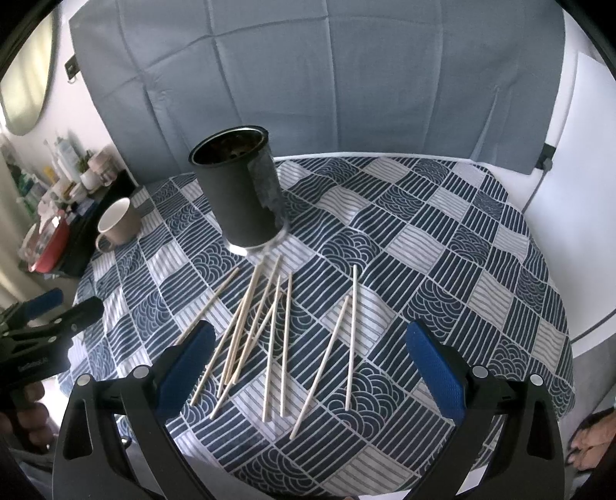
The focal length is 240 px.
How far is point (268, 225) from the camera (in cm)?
33.5
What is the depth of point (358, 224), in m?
0.37
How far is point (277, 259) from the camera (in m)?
0.35
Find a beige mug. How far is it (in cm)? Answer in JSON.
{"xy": [120, 221], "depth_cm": 36.5}
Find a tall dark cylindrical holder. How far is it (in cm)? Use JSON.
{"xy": [234, 167], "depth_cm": 24.4}
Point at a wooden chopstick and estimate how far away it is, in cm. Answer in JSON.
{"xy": [330, 346], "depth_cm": 26.6}
